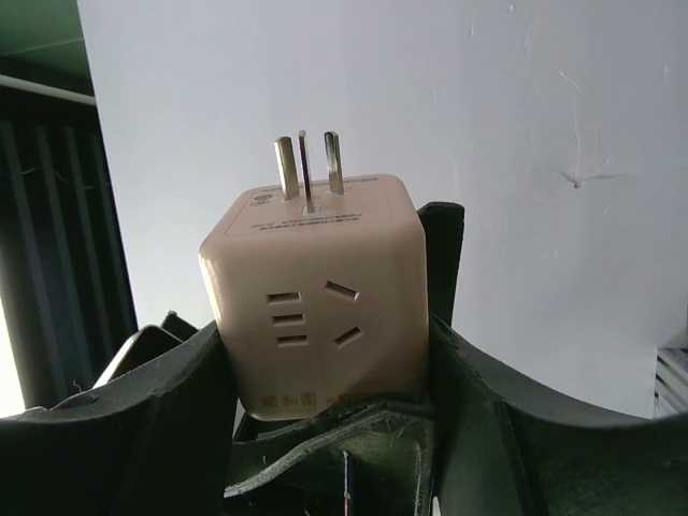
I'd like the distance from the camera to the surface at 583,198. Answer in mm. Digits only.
613

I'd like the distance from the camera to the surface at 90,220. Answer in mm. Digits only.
2011

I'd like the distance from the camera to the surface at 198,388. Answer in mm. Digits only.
96

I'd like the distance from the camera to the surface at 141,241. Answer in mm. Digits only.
809

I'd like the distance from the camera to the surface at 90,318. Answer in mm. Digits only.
2026

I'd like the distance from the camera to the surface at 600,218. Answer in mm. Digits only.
613

